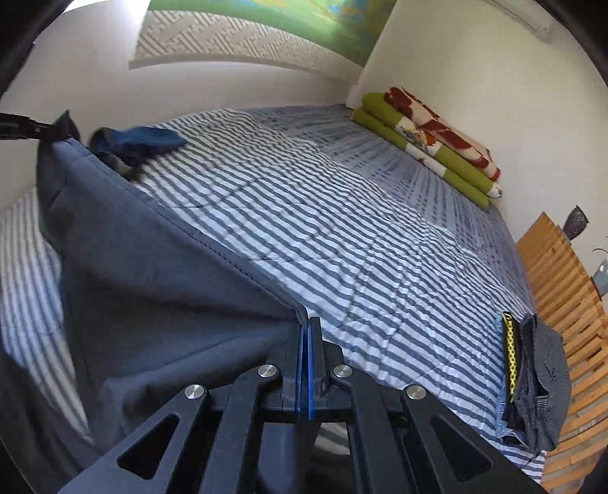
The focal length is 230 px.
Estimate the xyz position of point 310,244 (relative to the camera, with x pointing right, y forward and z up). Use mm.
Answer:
(8, 342, 28)

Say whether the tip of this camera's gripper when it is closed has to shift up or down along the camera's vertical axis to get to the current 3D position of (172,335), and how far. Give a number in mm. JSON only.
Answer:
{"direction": "down", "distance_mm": 25}

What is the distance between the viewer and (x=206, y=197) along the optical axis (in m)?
0.34

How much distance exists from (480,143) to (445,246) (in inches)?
46.59

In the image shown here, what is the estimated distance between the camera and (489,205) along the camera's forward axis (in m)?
1.12

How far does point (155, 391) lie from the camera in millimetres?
145

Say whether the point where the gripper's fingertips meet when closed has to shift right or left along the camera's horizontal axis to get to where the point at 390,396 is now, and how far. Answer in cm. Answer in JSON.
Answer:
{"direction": "right", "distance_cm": 2.8}

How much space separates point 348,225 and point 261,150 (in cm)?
27.3

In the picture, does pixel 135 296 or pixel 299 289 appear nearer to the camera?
pixel 135 296

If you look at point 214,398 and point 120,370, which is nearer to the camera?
point 214,398

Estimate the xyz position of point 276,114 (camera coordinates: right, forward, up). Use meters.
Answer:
(-0.101, 0.725, 0.538)

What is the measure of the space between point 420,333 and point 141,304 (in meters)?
0.34

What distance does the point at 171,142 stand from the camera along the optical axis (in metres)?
0.39

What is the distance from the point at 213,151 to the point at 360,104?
4.239ft

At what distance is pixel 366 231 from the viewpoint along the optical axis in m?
0.41

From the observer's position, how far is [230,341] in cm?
17.0

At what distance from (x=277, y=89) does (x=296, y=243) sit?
0.78m

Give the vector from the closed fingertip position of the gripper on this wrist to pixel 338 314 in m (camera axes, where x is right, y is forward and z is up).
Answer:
(0.040, 0.150, -0.025)

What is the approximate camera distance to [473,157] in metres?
0.81

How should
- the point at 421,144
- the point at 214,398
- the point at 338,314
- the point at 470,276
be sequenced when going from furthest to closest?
the point at 421,144 → the point at 470,276 → the point at 338,314 → the point at 214,398

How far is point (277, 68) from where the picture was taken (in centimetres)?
63.9

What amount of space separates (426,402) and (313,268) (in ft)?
0.86

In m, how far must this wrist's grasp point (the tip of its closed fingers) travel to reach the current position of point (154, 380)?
0.14

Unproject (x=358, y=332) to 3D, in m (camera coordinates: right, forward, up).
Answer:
(0.065, 0.272, -0.083)

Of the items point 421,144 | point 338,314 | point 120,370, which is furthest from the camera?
point 421,144

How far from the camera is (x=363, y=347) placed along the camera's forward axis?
0.26 m

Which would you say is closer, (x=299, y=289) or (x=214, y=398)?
(x=214, y=398)
